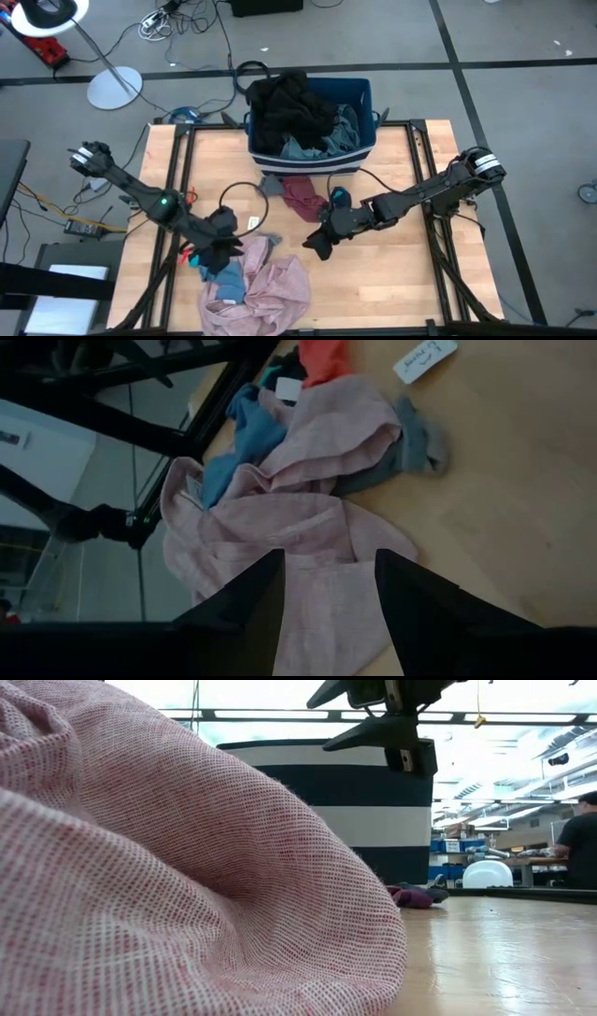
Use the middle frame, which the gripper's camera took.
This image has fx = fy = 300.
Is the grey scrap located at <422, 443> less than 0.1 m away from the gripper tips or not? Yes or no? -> No.
